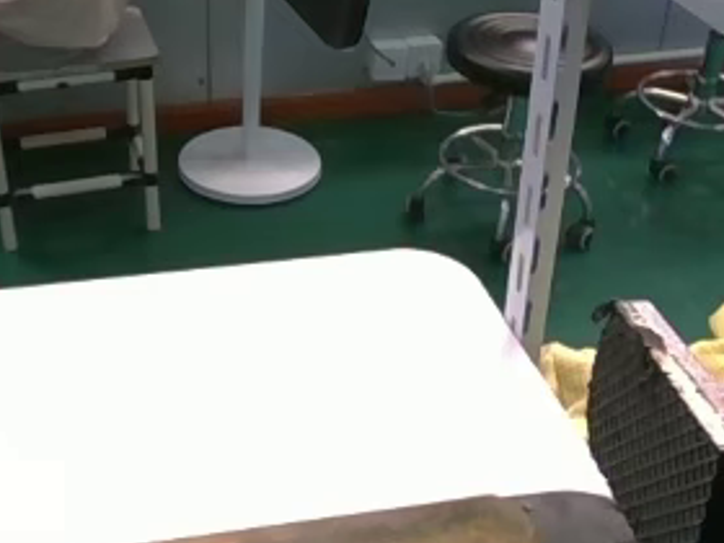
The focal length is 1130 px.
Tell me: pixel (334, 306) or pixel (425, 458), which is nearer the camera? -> pixel (425, 458)
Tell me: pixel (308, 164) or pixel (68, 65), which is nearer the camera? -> pixel (68, 65)
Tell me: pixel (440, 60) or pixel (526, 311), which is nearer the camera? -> pixel (526, 311)
